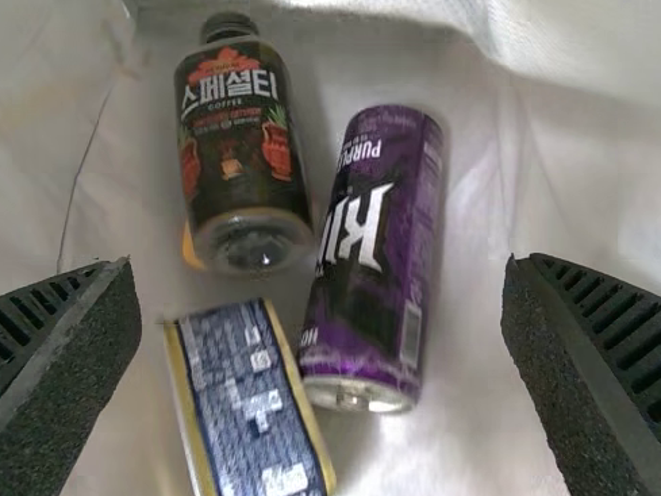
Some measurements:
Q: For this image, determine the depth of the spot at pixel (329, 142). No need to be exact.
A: approx. 33 centimeters
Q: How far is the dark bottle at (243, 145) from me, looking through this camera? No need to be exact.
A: approx. 26 centimeters
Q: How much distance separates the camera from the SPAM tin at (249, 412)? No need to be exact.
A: approx. 21 centimeters
